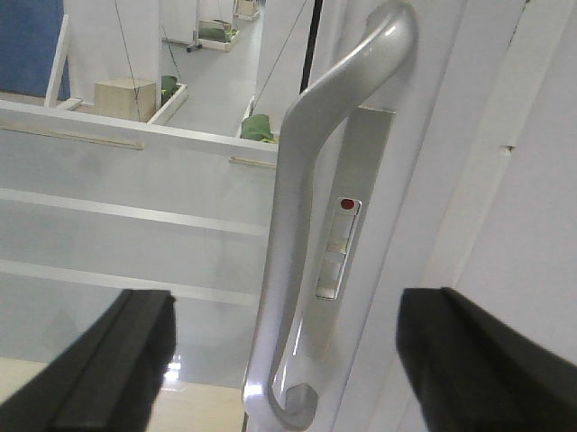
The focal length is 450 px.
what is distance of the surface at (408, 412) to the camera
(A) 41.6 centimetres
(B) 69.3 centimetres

(A)

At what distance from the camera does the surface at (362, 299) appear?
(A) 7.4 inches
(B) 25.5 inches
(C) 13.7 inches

(C)

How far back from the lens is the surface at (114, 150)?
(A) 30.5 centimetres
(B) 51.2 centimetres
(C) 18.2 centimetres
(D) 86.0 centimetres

(A)

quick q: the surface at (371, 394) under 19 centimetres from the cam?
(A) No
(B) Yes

(A)

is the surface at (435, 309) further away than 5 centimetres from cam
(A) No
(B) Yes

(B)

